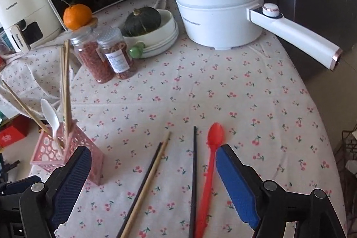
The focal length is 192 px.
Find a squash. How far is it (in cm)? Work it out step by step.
Location: (153, 28)
Edges: (122, 25), (161, 17)
Size in pixels = √((161 − 122)² + (25 − 17)²) = 40 px
True size ≈ 10.3 cm
Depth = focal length × true size / size in pixels = 192 × 10.3 / 40 = 49.4 cm
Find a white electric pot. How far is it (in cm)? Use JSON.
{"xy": [218, 15], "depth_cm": 35.6}
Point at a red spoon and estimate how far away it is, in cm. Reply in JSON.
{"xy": [211, 176], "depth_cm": 24.6}
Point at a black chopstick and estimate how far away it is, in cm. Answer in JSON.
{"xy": [194, 194], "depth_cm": 23.6}
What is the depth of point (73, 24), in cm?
45.4
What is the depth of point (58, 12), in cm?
52.1
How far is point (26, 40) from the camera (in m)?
0.55
